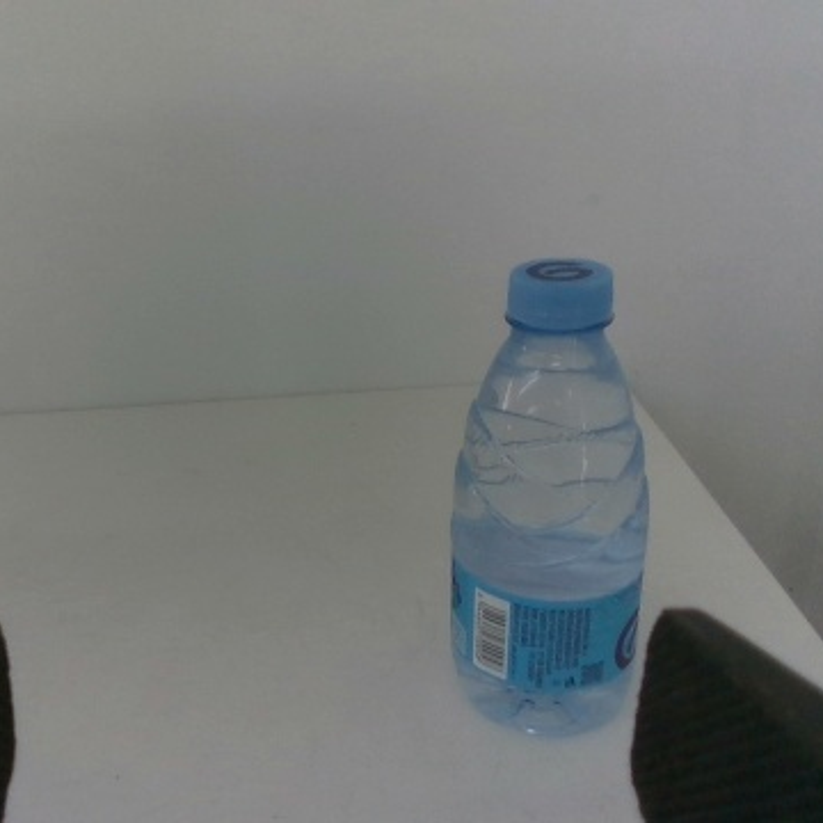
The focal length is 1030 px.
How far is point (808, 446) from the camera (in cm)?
68.8
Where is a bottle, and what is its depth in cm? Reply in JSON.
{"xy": [552, 504], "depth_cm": 33.6}
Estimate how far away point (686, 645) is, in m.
0.105
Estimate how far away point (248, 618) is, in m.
0.436
